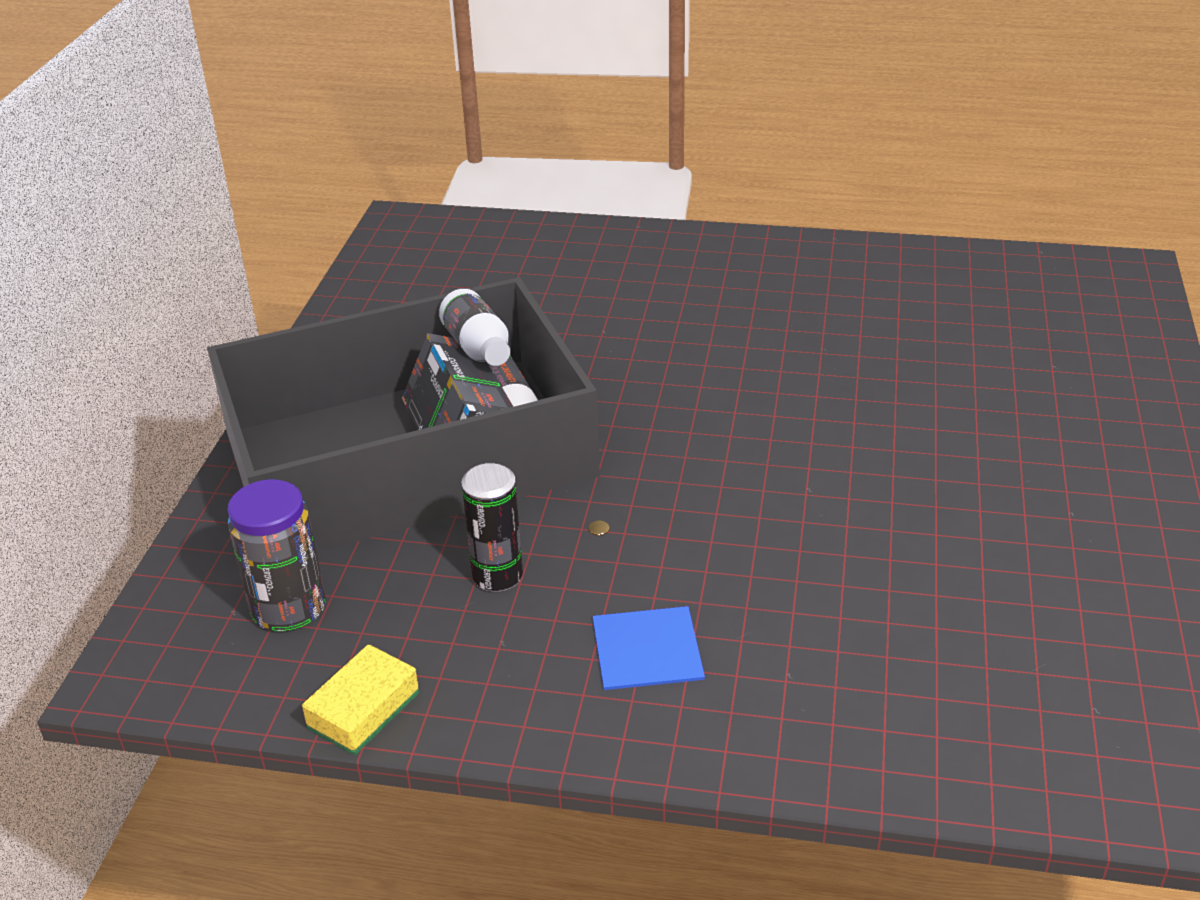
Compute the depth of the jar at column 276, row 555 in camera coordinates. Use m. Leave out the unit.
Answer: 1.37
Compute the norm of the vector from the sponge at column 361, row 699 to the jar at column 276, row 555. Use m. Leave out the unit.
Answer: 0.17
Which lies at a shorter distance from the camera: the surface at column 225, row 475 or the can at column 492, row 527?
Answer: can at column 492, row 527
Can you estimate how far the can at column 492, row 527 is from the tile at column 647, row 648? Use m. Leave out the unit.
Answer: 0.19
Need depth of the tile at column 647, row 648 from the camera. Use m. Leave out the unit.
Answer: 1.40
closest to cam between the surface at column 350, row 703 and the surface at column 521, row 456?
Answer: surface at column 350, row 703
